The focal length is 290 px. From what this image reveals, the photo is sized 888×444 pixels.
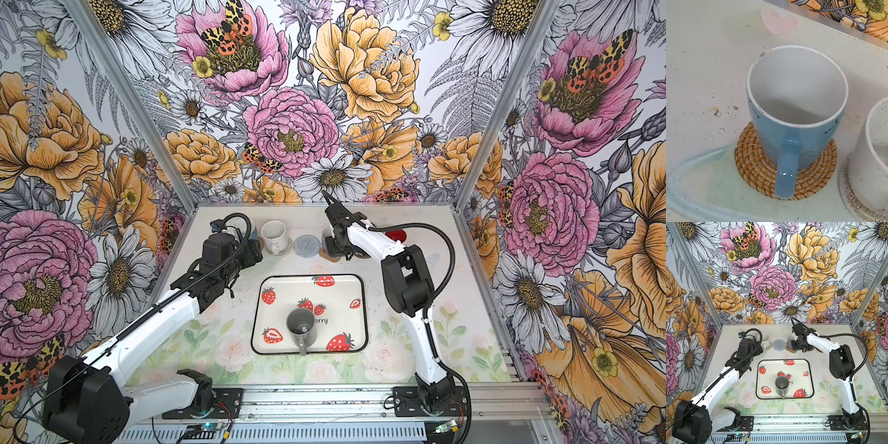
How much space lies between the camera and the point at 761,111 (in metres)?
0.234

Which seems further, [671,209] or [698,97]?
[698,97]

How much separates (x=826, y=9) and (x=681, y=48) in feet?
0.733

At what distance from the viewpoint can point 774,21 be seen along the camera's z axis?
45.9 cm

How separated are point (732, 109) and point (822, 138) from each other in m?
0.151

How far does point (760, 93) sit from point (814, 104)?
0.059m

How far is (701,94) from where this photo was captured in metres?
0.380

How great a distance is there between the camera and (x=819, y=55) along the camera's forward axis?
27.0cm

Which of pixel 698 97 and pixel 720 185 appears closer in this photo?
pixel 720 185

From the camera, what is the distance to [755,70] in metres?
0.260

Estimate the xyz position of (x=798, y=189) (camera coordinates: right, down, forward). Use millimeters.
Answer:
(23, 78, 309)

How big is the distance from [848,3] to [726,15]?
0.593 feet

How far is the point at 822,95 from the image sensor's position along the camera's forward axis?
0.290m

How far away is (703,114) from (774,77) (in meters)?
0.114

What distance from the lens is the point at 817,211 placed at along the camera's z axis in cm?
30.0

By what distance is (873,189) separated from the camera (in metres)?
0.247

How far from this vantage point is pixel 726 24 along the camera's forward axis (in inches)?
17.67

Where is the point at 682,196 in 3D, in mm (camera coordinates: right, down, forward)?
(-83, 78, 312)

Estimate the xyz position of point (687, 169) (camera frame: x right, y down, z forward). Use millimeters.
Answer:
(-82, 56, 328)

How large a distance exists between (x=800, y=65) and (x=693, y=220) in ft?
0.546
